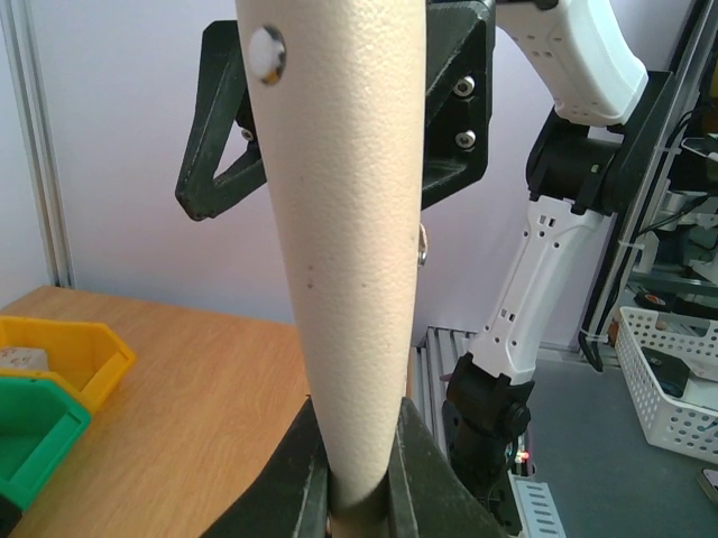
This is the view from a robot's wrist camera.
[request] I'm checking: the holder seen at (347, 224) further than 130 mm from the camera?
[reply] No.
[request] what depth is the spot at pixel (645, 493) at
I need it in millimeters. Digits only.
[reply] 530
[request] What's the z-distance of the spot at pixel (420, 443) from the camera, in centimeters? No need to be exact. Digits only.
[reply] 7
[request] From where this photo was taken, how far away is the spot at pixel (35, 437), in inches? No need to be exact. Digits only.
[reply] 20
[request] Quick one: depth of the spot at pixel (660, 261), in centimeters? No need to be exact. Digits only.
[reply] 124
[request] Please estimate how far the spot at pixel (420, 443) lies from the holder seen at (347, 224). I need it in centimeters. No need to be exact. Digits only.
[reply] 4
